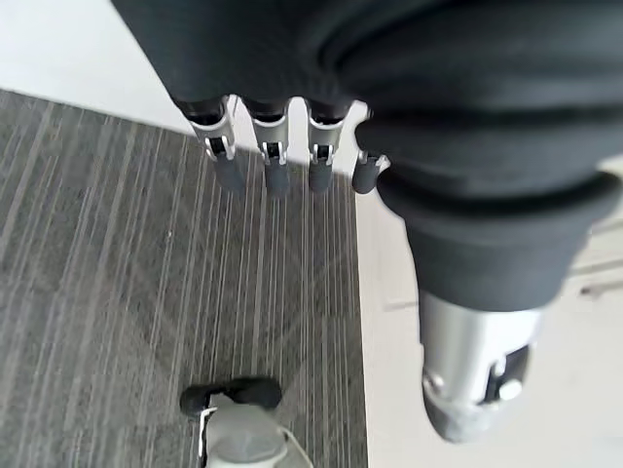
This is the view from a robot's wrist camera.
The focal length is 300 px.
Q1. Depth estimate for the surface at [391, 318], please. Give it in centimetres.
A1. 69.3 centimetres

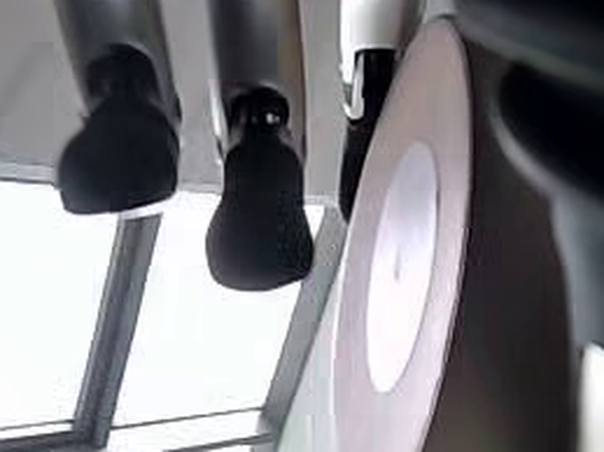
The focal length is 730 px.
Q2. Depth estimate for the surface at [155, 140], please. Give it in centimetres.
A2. 12.4 centimetres

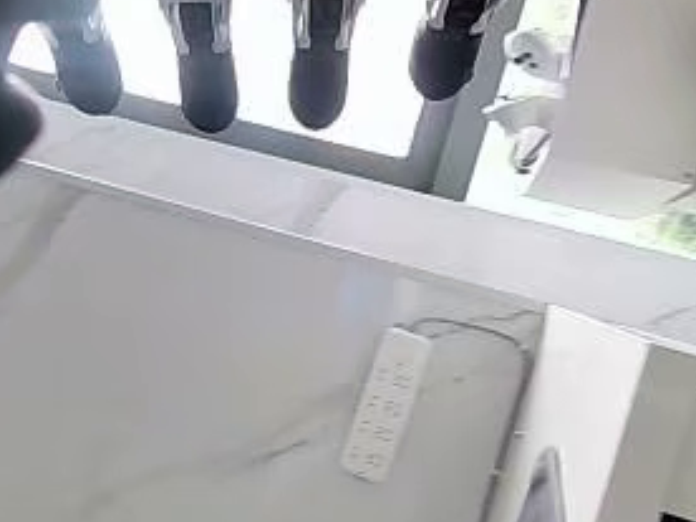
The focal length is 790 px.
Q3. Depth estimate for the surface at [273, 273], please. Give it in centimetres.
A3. 117.5 centimetres

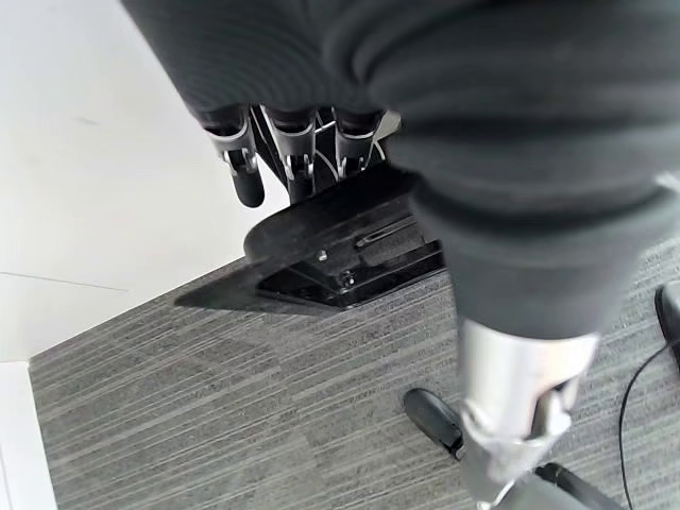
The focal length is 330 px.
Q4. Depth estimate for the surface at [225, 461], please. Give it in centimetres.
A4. 66.9 centimetres

